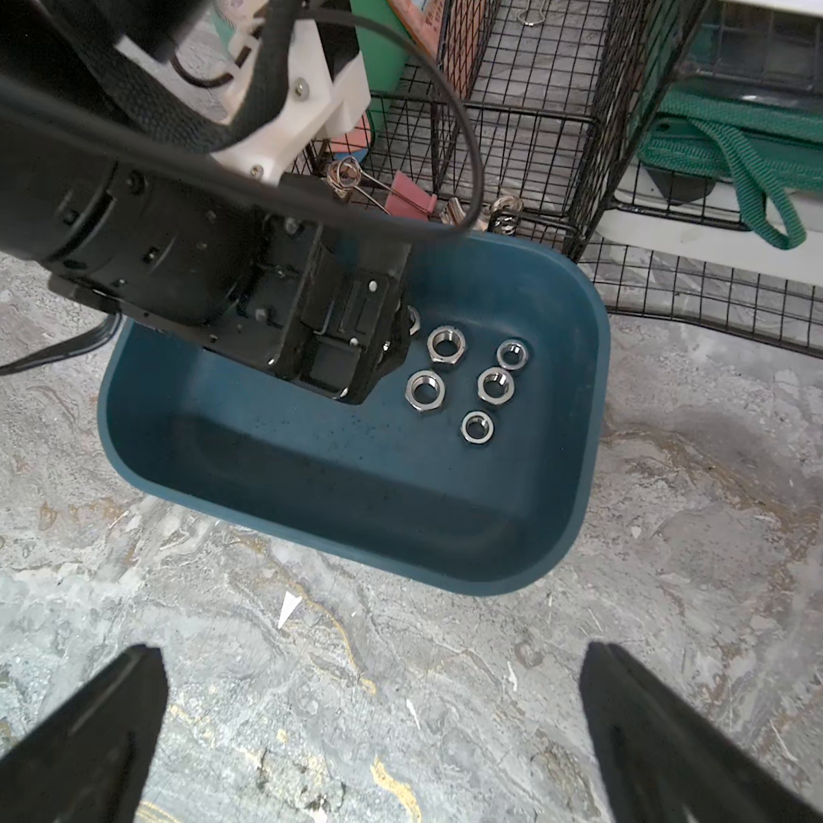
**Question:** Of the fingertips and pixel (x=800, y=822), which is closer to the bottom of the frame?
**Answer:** Pixel (x=800, y=822).

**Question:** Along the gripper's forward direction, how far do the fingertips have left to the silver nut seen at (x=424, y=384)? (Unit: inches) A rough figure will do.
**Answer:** 8 inches.

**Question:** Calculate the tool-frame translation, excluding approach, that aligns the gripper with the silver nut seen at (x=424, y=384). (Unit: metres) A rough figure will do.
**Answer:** Right: 0.03 metres; down: 0.03 metres.

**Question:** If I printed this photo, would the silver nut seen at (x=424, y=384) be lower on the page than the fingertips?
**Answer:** No.

